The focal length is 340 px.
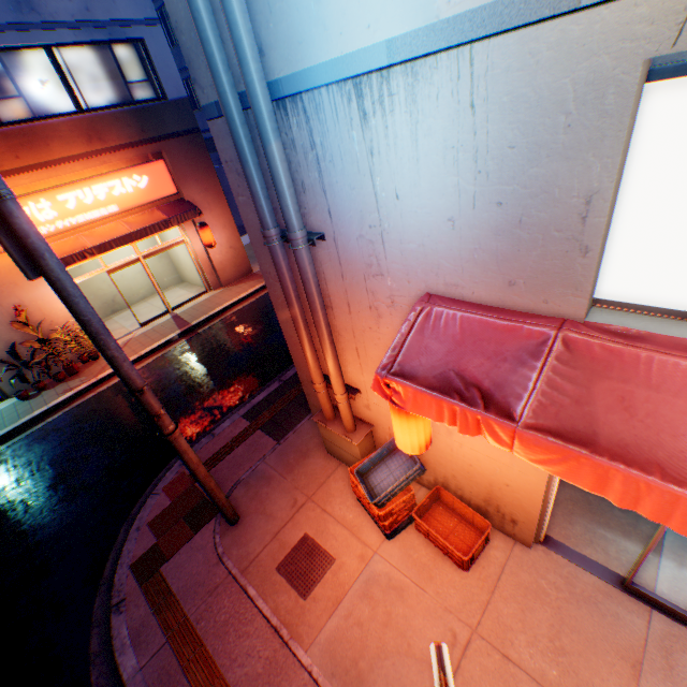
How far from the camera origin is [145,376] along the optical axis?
10.9 m

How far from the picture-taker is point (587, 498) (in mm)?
5176

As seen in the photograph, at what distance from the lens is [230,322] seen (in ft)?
41.8

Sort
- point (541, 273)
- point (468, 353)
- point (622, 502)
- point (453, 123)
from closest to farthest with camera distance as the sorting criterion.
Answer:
point (622, 502), point (453, 123), point (541, 273), point (468, 353)

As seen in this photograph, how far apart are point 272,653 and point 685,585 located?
518 centimetres

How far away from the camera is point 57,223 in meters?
10.5

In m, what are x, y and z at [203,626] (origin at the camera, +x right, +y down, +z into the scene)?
(-1.96, 3.97, 4.82)

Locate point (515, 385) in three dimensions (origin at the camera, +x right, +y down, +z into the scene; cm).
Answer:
(133, 33, 264)

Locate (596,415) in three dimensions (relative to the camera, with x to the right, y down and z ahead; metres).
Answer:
(1.72, 0.49, 2.33)

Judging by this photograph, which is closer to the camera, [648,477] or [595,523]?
[648,477]

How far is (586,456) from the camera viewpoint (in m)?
2.16

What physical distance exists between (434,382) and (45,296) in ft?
42.9

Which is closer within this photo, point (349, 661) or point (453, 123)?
point (453, 123)

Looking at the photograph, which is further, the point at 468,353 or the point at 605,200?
the point at 468,353

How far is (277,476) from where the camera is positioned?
6.60 meters

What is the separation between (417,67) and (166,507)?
757cm

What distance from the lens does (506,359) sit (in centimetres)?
282

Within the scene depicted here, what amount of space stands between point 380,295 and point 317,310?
90 cm

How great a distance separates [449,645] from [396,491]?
180 centimetres

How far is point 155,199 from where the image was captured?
1230 cm

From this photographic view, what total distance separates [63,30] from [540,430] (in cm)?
1484

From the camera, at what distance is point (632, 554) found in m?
4.51

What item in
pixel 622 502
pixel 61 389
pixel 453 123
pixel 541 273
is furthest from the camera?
pixel 61 389
